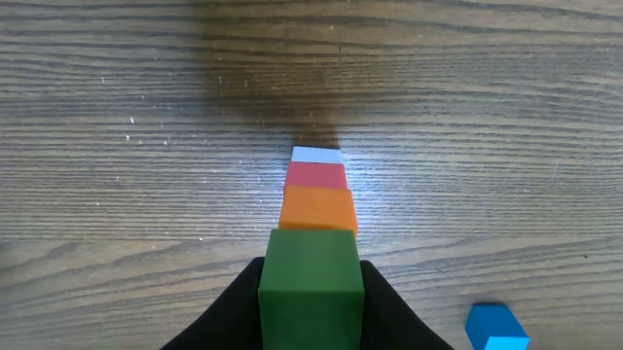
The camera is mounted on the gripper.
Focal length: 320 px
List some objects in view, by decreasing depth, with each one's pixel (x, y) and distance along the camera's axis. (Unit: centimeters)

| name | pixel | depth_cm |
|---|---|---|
| blue cube | [488, 327] | 20.7 |
| light blue cube | [301, 154] | 16.3 |
| orange cube | [303, 207] | 11.9 |

